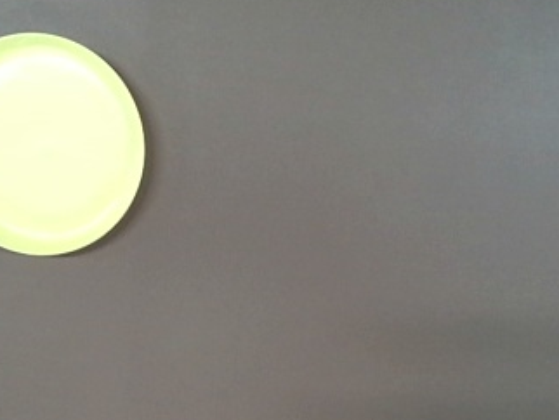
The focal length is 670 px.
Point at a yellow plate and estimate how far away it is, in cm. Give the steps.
Position in the image: (37, 132)
Endpoints: (37, 33), (37, 254)
Size in the image = 254 − 33 = 221 px
Physical size ≈ 18.5 cm
Distance = focal length × physical size / size in the image = 670 × 18.5 / 221 = 56.1 cm
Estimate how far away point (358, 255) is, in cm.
59.8
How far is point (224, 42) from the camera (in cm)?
56.1
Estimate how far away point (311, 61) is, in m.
0.56
